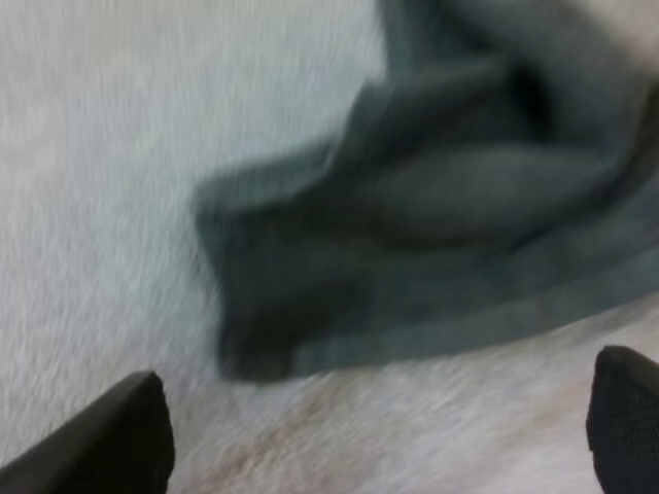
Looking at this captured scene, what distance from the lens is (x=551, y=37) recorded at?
31.4cm

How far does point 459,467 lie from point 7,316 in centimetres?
19.8

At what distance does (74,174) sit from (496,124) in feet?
0.652

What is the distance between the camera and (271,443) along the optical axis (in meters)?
0.252

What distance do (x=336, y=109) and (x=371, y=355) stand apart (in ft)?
0.395

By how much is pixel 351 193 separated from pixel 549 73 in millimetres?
117

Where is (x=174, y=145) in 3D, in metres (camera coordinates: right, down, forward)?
(-0.079, -0.053, 0.295)

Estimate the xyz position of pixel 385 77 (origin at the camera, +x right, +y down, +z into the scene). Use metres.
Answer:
(0.021, -0.089, 0.309)

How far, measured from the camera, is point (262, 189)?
288mm

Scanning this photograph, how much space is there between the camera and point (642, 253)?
0.281 meters

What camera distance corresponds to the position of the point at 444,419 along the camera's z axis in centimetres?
25.6

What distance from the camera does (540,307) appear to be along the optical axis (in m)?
0.273

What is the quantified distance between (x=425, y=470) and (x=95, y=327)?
0.149 metres

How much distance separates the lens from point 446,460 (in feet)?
0.823

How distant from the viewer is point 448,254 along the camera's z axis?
0.921 feet

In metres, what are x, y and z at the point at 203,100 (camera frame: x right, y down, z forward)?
(-0.067, -0.076, 0.304)

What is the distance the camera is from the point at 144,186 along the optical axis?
288 millimetres

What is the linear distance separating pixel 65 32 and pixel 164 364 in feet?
0.582
